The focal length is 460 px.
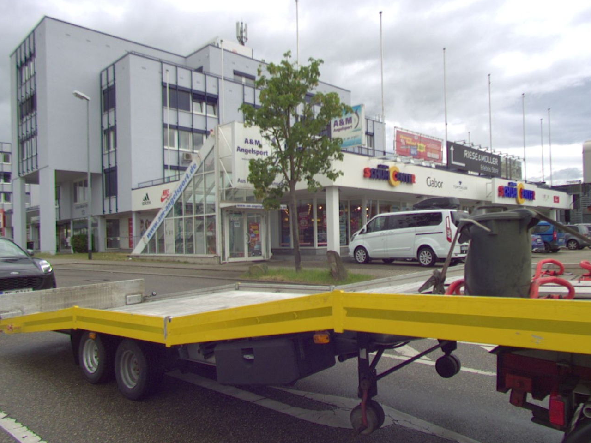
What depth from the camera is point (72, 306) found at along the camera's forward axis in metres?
6.71

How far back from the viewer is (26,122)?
3748cm

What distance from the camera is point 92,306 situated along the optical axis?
22.9 feet

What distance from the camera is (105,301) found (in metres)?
7.11

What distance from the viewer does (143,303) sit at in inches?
298

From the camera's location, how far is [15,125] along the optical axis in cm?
3990

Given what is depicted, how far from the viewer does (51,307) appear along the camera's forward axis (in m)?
6.52

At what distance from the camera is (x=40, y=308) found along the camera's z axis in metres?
6.44

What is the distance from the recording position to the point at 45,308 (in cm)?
648
